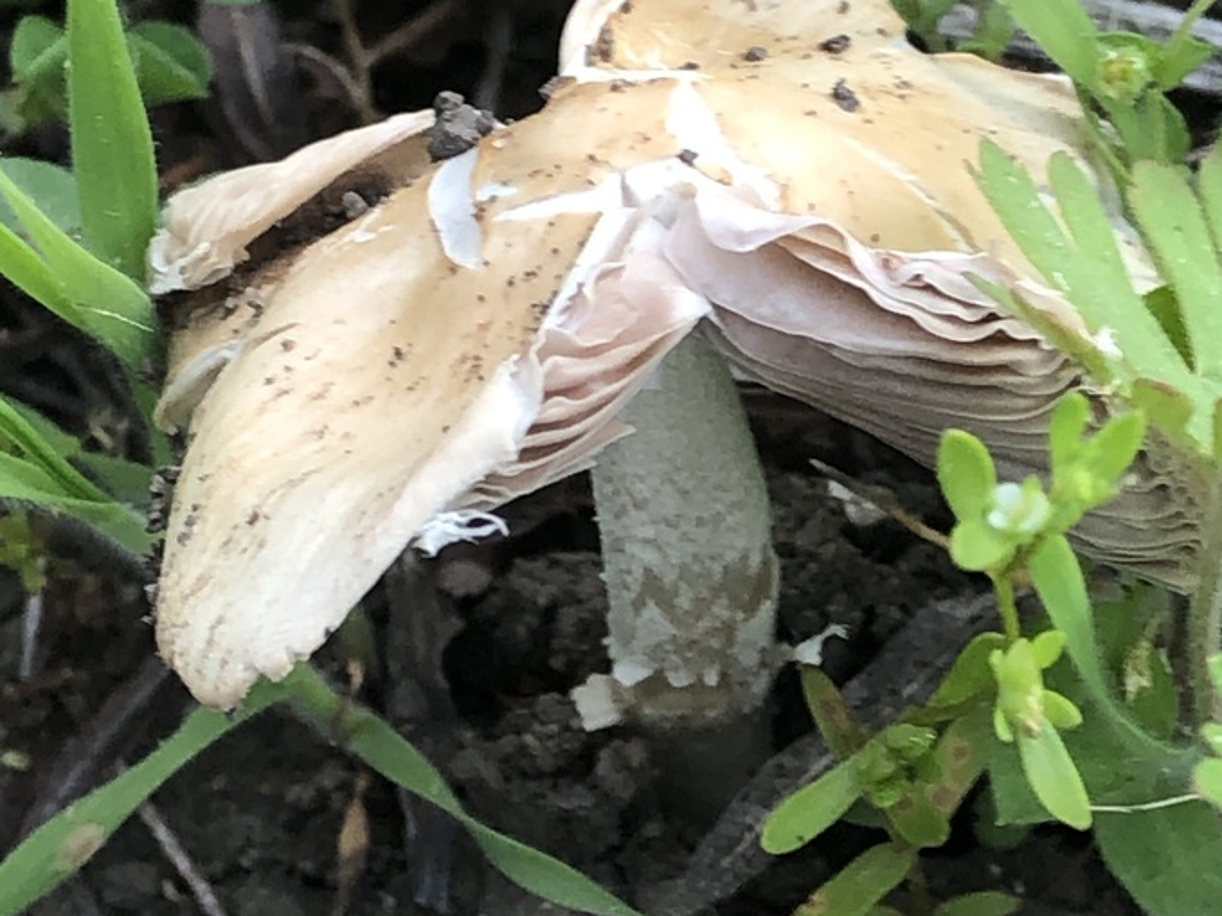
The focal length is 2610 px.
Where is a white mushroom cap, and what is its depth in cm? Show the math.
Location: (605, 274)
Opposite edges: (191, 436), (1077, 105)
Apparent size = sqrt((1077 - 191)^2 + (436 - 105)^2) = 946 px
Real size: about 6.5 cm
Distance = focal length * real size / apparent size = 2610 * 6.5 / 946 = 17.9 cm
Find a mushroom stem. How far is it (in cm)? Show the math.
Location: (690, 580)
Opposite edges: (682, 341), (700, 819)
Apparent size = sqrt((700 - 682)^2 + (819 - 341)^2) = 478 px
Real size: about 4.0 cm
Distance = focal length * real size / apparent size = 2610 * 4.0 / 478 = 21.8 cm
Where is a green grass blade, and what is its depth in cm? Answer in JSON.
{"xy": [443, 796], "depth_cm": 21.9}
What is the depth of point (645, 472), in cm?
20.8
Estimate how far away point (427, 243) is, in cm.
18.3
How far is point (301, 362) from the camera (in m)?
0.18
